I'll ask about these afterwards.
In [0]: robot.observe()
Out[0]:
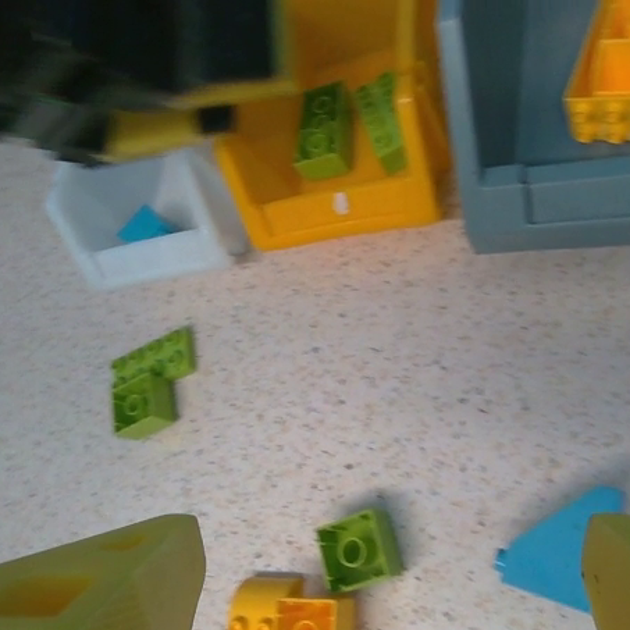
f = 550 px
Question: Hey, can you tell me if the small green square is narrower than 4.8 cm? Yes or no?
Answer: Yes

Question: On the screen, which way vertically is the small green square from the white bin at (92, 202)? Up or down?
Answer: Down

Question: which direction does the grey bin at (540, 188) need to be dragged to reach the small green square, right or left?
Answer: Left

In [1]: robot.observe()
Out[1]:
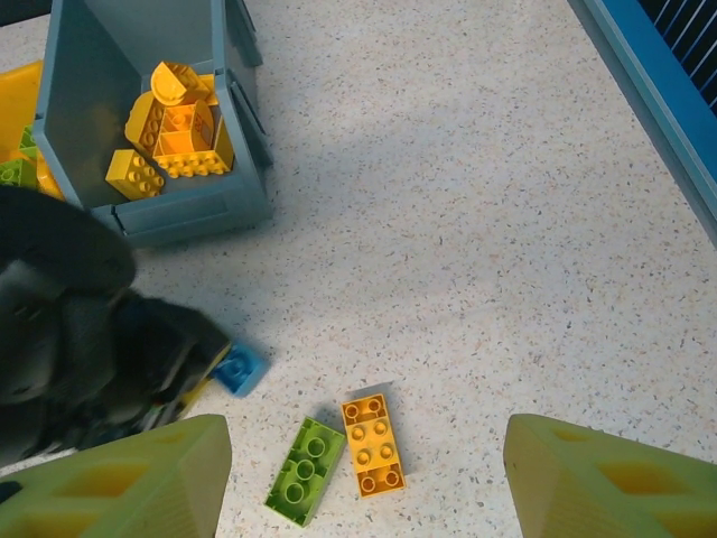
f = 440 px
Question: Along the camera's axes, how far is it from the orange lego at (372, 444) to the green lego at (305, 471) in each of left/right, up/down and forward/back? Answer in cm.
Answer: Left 4.6 cm, down 2.0 cm, forward 0.2 cm

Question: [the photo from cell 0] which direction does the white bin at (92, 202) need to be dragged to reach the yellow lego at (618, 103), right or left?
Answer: Right

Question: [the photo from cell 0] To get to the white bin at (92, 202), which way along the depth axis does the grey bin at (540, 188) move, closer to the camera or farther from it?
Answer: Farther

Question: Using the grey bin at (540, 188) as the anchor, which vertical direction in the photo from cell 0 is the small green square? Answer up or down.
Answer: Down

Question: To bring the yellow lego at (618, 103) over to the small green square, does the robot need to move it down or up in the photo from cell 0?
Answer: Down

